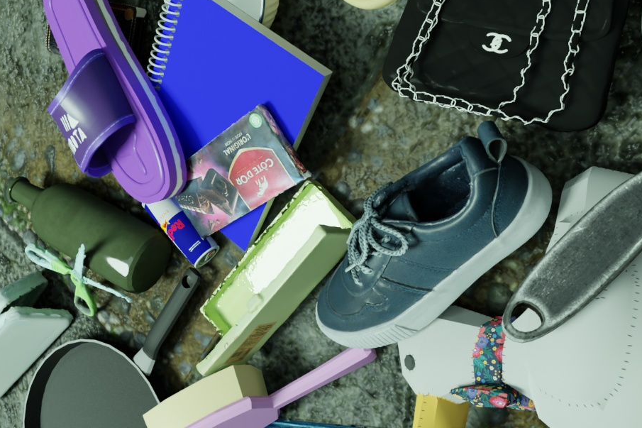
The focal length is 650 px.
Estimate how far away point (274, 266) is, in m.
0.56
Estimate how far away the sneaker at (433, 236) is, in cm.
50.4
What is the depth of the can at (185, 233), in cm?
66.8
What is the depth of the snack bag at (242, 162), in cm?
59.3
